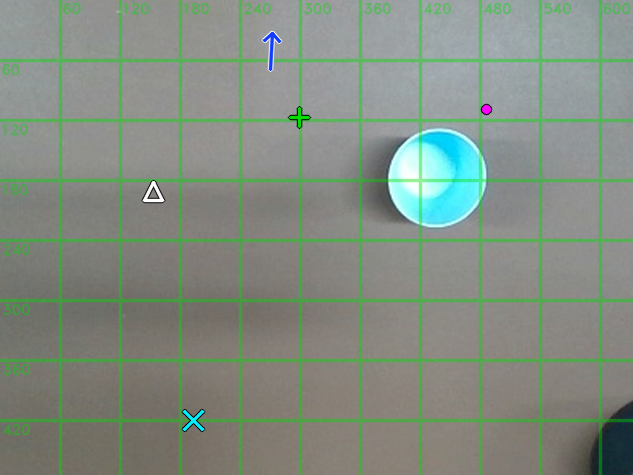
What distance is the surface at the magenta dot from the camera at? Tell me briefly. Close to 55 centimeters.
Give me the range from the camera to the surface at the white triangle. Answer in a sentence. It's about 59 centimeters away.
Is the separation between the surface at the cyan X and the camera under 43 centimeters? nope
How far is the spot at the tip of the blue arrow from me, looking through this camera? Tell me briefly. About 55 centimeters.
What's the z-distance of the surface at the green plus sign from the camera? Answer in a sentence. The surface at the green plus sign sits about 56 centimeters away.
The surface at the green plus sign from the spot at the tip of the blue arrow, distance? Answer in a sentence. They're about 7 centimeters apart.
